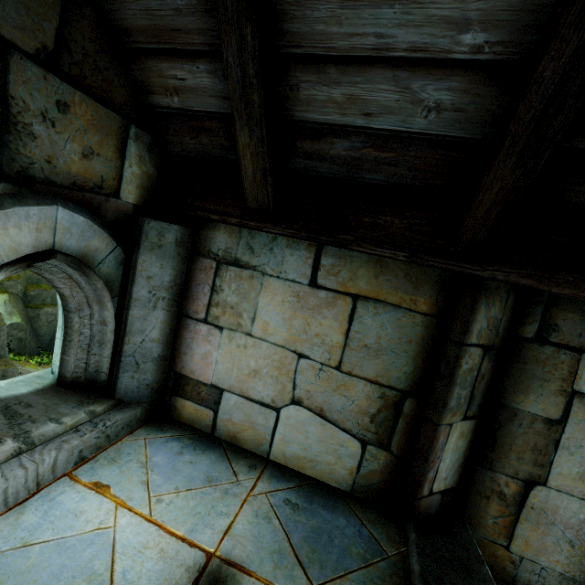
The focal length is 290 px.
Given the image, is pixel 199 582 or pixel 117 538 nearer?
pixel 199 582

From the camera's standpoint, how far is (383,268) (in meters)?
1.72

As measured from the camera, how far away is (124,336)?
1903 mm

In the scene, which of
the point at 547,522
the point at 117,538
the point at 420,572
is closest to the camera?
the point at 117,538

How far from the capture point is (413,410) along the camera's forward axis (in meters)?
1.71

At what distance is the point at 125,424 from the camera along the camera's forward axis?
6.14 ft

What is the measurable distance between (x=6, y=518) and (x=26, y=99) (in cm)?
180

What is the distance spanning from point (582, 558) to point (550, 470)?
54 cm

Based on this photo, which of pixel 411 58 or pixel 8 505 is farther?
pixel 8 505

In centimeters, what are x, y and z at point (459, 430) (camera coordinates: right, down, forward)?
(99, 82, 173)

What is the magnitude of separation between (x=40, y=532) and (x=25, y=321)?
28.5 m

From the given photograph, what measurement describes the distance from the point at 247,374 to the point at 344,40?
6.09ft

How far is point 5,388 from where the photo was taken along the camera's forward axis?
1.80 m

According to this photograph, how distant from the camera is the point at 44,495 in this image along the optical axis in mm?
1382

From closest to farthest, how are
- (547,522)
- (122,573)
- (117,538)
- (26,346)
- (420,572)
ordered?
1. (122,573)
2. (117,538)
3. (420,572)
4. (547,522)
5. (26,346)

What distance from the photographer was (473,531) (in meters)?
1.89

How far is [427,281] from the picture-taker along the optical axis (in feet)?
5.45

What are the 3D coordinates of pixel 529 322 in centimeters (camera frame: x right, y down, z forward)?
(142, 18, 175)

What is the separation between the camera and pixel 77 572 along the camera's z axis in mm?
1118

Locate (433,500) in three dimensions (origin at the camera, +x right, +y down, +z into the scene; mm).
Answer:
(851, 1252, 1762)

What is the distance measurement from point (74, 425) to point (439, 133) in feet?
7.94

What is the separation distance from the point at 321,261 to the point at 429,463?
4.30 ft

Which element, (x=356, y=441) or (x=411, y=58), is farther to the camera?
(x=356, y=441)
